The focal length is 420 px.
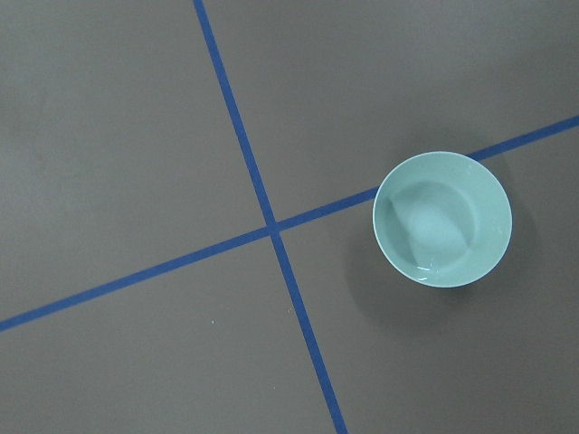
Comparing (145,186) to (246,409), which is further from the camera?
(145,186)

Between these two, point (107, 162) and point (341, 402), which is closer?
point (341, 402)

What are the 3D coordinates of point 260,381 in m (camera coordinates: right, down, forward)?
(-0.029, 0.161, 0.416)

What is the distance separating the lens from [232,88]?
455 mm

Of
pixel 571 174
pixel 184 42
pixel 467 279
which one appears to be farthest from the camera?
pixel 184 42

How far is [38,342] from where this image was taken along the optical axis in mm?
437

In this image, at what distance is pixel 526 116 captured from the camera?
430 millimetres

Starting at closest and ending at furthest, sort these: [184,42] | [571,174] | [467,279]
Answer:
[467,279] < [571,174] < [184,42]

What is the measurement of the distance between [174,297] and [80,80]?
0.870 ft

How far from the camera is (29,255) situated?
0.45 metres

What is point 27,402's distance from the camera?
16.94 inches

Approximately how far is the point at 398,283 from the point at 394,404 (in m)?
0.12

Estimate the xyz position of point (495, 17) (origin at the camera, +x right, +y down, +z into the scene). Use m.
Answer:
(0.218, -0.213, 0.443)

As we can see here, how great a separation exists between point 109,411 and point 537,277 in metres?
0.45

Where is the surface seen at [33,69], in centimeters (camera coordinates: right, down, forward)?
(-29.1, -17.0, 47.5)

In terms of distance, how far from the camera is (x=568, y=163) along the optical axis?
1.382ft

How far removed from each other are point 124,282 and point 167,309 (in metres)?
0.06

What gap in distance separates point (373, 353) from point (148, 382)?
22.7cm

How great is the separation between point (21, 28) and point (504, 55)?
0.54 meters

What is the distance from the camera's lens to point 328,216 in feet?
1.42

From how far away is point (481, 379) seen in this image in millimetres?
401

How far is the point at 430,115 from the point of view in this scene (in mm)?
437

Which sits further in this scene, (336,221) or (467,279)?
(336,221)
